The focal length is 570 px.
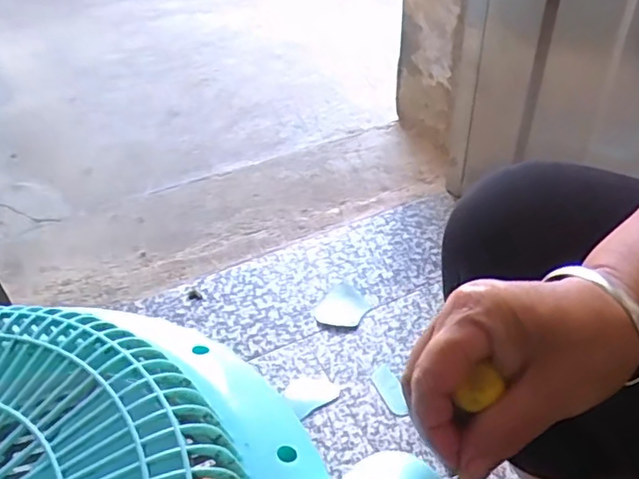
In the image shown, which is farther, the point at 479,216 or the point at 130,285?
the point at 130,285

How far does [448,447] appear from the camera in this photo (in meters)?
0.239

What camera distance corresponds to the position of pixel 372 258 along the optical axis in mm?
928

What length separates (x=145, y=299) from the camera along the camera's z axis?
85.9 cm

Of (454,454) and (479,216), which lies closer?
(454,454)

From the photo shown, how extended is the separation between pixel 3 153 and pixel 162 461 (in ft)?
3.884

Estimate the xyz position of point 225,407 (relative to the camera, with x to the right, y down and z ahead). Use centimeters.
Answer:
(-5.0, 8.9, 30.1)

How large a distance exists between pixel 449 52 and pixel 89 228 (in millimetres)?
757

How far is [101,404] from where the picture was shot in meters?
0.244

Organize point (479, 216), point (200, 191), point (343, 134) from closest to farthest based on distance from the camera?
point (479, 216)
point (200, 191)
point (343, 134)

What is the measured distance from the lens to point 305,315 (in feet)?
2.724

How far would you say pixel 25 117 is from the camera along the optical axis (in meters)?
1.293

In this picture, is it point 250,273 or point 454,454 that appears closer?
point 454,454

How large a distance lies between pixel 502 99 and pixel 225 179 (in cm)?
54.4

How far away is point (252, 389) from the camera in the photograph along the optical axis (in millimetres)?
321

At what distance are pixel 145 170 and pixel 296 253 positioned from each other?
0.424 metres

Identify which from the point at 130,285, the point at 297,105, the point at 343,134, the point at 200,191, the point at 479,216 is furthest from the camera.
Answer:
the point at 297,105

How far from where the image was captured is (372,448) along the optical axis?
2.186ft

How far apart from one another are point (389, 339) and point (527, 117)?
0.393 meters

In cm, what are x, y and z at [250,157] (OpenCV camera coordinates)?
(-14.6, -17.4, 120.1)

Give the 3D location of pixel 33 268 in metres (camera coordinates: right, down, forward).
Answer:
(-0.471, 0.048, 0.932)

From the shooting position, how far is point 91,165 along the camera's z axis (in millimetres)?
1167

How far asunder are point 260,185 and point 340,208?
6.81 inches
